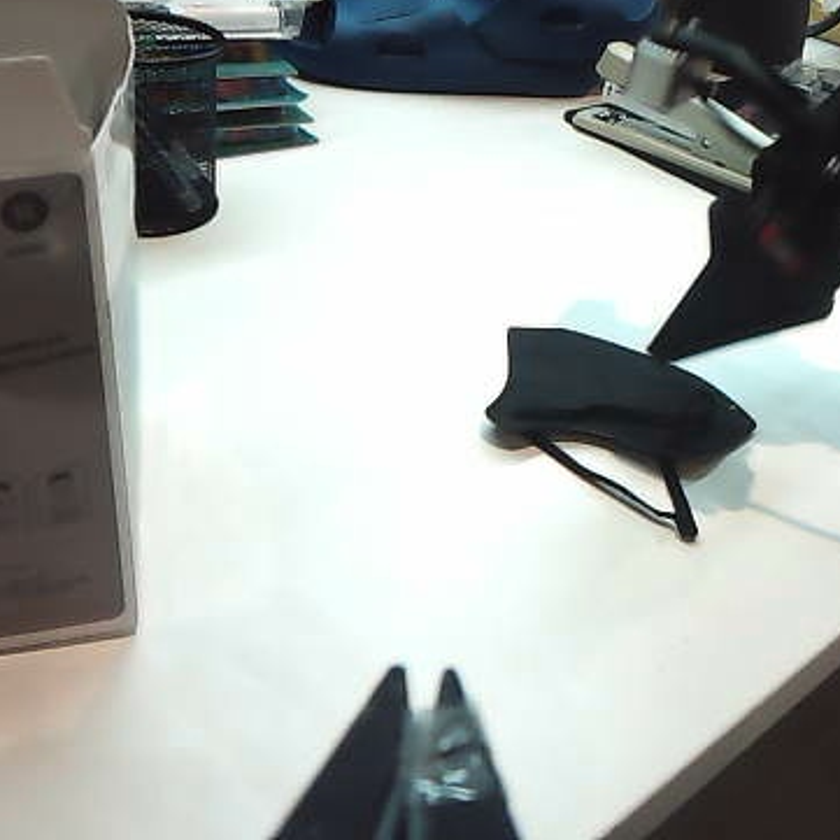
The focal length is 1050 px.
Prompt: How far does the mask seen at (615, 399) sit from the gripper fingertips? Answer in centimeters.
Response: About 39.6 centimeters

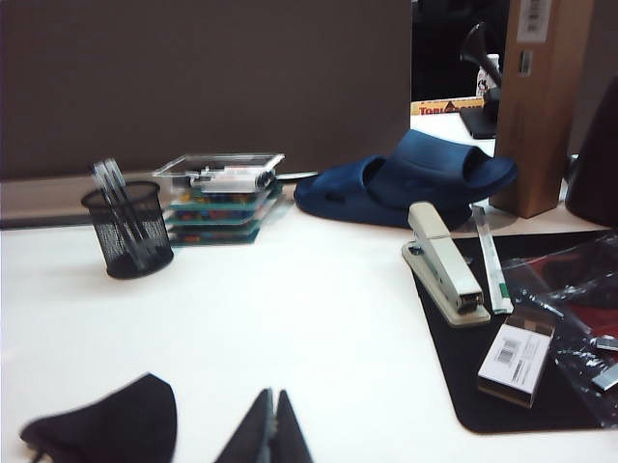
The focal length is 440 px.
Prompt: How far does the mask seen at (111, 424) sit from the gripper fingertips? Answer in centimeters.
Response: About 30.1 centimeters

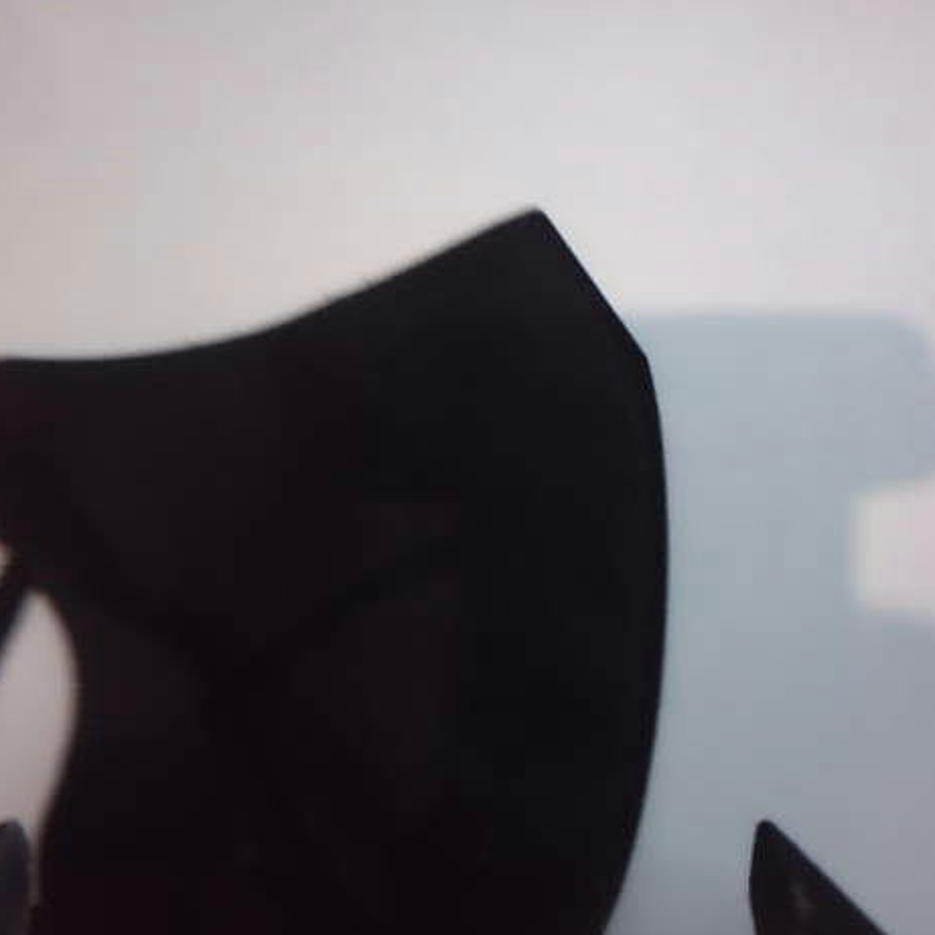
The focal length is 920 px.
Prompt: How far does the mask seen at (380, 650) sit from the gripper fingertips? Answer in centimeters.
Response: About 4.1 centimeters

